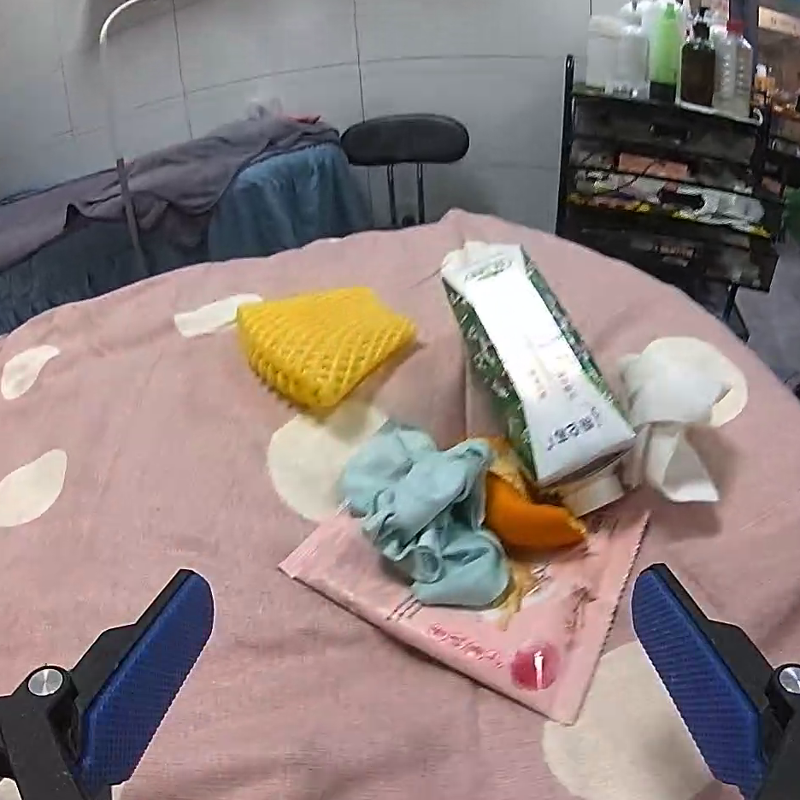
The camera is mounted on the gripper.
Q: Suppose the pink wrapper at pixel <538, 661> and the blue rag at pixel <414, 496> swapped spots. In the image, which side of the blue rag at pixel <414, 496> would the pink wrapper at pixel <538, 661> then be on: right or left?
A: left
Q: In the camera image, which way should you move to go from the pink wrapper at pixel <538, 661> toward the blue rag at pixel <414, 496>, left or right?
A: left
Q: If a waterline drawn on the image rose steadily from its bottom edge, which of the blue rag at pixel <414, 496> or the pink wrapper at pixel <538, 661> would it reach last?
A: the blue rag
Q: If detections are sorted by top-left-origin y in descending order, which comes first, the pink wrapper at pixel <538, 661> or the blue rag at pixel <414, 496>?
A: the pink wrapper
